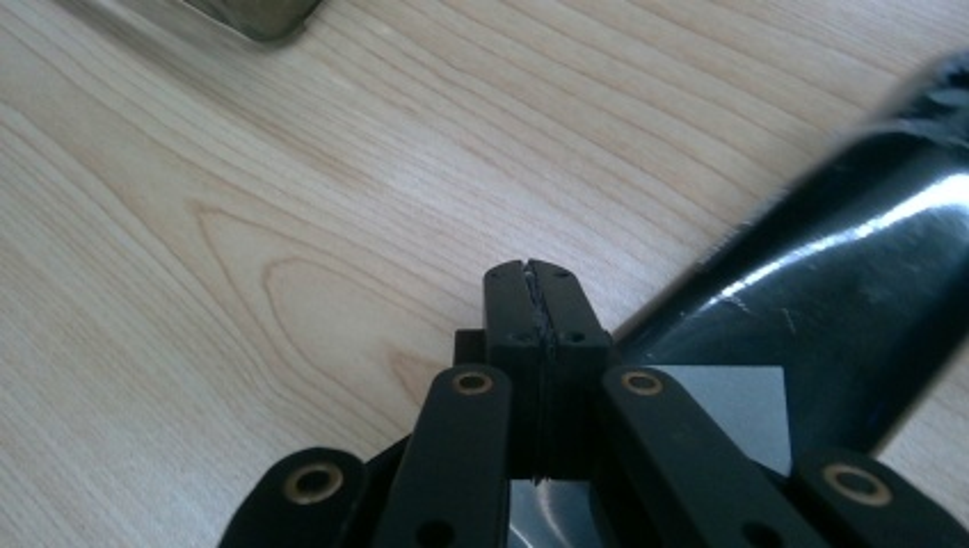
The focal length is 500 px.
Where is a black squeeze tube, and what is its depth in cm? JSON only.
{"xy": [876, 323], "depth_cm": 9.1}
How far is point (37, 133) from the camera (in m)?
0.151
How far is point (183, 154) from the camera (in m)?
0.143
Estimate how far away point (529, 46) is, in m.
0.142
